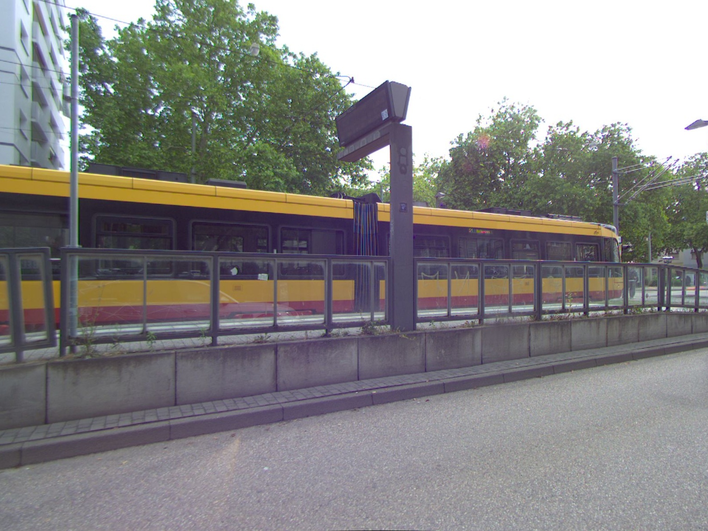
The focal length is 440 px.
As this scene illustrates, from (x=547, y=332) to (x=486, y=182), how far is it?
49294mm

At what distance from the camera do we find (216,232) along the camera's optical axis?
41.6 ft

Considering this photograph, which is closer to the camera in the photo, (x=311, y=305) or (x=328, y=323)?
(x=328, y=323)

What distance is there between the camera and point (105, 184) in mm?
9340

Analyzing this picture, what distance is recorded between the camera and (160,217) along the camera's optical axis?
975cm

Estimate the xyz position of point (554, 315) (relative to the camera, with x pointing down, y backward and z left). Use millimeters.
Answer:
(804, -7060, -3339)

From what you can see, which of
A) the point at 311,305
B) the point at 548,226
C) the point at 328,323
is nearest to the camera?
the point at 328,323

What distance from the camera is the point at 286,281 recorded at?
36.0 feet

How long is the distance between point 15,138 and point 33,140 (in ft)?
13.3

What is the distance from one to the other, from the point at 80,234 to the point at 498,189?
50024 mm

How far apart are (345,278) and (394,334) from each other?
629cm

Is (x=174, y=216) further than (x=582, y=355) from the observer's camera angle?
Yes

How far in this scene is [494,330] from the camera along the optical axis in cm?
628

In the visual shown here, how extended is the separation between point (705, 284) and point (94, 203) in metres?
13.4

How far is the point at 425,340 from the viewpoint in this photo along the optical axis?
570 centimetres

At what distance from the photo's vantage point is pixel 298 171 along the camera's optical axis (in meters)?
30.1

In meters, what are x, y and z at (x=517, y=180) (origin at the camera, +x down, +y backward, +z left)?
(-10.55, -55.13, -21.23)

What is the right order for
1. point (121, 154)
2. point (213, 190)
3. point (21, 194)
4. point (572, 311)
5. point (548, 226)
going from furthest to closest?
1. point (121, 154)
2. point (548, 226)
3. point (213, 190)
4. point (21, 194)
5. point (572, 311)

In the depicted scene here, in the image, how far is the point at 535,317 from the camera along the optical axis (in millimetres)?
6757

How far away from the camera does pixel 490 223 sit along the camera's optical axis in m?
14.3

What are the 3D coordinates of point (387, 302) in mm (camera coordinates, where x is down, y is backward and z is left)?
(464, -5658, -442)

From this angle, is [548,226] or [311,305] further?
[548,226]

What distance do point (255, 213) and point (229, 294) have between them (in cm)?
198
